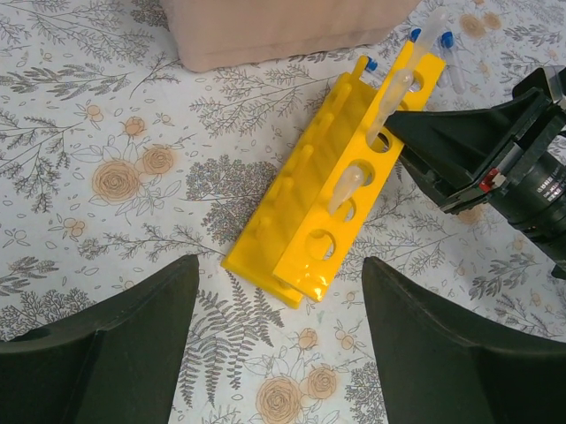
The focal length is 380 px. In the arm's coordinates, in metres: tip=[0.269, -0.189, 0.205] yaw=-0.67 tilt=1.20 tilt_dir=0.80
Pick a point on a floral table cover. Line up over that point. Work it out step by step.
Floral table cover: pixel (98, 156)
Where the gripper would land: (224, 305)
Error right in the image ≈ -0.119 m
Error up in the image ≈ 0.125 m
Image right, in the arm's axes = (cos(yaw), sin(yaw)) = (cos(-0.67), sin(-0.67)) = (0.784, -0.621)
Image up, in the arm's axes = (-sin(yaw), cos(yaw)) = (0.621, 0.784)
Move = error right · image right + error up · image up = -0.119 · (0.784, -0.621) + 0.125 · (0.621, 0.784) = (-0.016, 0.172) m
New position = tip + move = (0.269, -0.189) + (-0.016, 0.172) = (0.253, -0.017) m
Length of the move = √((-0.016)² + 0.172²) = 0.173 m
Lined up already (within 0.02 m)? 0.173 ≥ 0.02, so no
